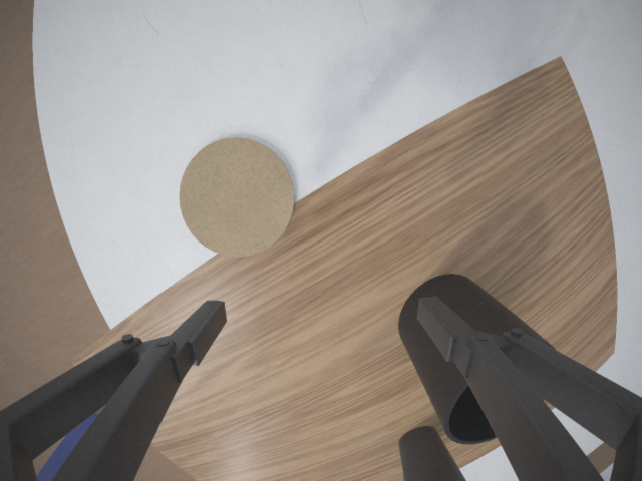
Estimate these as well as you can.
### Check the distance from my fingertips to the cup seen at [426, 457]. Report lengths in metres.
Looks like 0.236m.

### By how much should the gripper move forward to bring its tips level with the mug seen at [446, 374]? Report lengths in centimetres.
0.6cm ahead.

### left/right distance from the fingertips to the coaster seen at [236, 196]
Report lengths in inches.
Roughly 2.4in left for the coaster seen at [236, 196].

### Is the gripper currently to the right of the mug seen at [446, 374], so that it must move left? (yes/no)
No

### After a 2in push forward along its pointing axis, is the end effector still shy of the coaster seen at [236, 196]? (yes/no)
Yes

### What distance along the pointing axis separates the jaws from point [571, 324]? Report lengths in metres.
About 0.106m.

